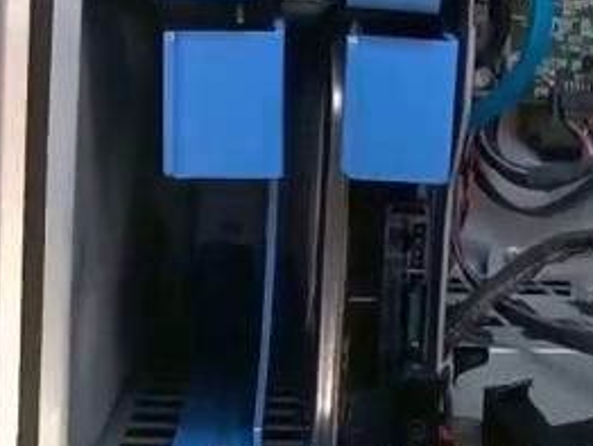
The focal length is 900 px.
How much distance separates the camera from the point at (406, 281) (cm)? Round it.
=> 17 cm
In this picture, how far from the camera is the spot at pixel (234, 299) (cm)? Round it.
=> 31 cm
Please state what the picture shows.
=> The picture shows the inside of what appears to be an electronic device, with bright blue parts, dark recesses, cables and part of a green circuit board.
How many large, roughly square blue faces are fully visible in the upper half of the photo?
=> There are two large, roughly square blue faces.
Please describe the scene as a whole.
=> The view looks into a metal-framed enclosure with a dark recess on the left and a narrower section beside it, each with a blue, roughly square piece near the top. On the right, dark cables and a thick blue tube or cable run past a green circuit board. Slotted vents are visible near the bottom left.
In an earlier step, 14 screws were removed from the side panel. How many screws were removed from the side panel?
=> 14 screws
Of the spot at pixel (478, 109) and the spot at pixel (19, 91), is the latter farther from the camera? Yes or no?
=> yes
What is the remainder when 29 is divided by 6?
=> Five
